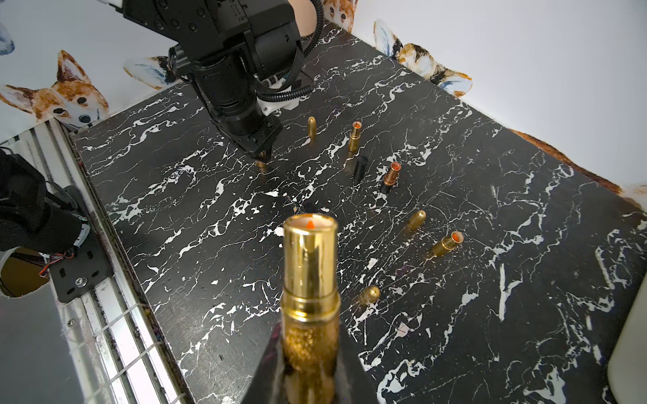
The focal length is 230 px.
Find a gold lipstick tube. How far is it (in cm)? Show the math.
Position in the image: (306, 323)
Opposite edges: (281, 308), (339, 308)
Span in pixels = 339 - 281 = 58 px
Actual span ~ 1.8 cm
Distance = focal length * actual span / span in pixels = 230 * 1.8 / 58 = 7.1 cm
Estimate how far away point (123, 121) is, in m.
0.497
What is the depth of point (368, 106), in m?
0.512
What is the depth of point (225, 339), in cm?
31.0
